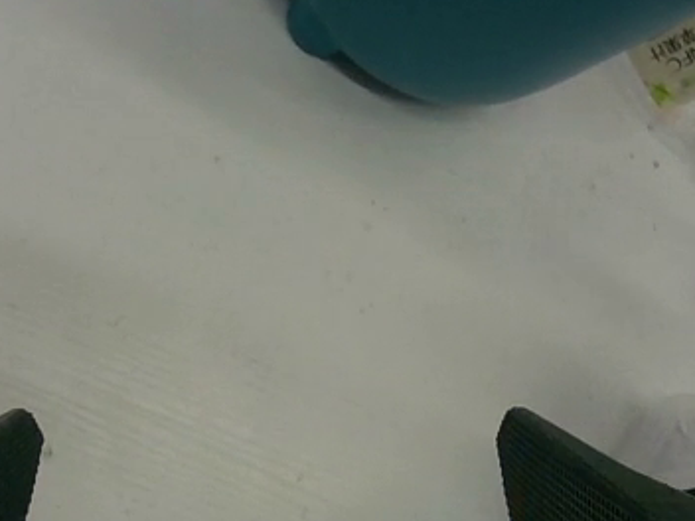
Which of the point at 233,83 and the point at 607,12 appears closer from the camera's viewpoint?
the point at 607,12

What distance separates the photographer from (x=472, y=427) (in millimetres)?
401

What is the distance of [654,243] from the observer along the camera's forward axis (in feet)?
1.70

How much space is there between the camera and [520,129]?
0.48 metres

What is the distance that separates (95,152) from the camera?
331mm

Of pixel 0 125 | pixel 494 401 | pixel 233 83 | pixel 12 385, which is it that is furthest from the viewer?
pixel 494 401

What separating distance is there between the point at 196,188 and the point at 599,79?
0.30m

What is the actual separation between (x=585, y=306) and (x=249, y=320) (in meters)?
0.22

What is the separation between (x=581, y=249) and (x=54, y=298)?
0.31 meters

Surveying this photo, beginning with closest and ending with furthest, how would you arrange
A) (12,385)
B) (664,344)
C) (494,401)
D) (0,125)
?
(12,385)
(0,125)
(494,401)
(664,344)

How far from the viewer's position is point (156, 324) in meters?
0.33

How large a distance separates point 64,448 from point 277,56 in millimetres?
218

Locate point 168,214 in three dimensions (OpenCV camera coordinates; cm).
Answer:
(-8.0, -2.0, 34.2)

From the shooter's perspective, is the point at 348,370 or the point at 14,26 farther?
the point at 348,370

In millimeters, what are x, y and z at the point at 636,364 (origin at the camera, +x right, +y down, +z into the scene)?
(178, 65, 480)

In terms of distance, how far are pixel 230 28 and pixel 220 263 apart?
0.392 feet

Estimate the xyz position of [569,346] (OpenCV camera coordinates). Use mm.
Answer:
(129, 51, 454)

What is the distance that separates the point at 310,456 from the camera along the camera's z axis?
347mm

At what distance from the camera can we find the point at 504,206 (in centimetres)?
45.4

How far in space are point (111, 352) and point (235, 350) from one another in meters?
0.06

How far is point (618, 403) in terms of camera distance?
46.4cm

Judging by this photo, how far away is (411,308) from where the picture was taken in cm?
40.0

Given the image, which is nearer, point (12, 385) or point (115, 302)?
point (12, 385)
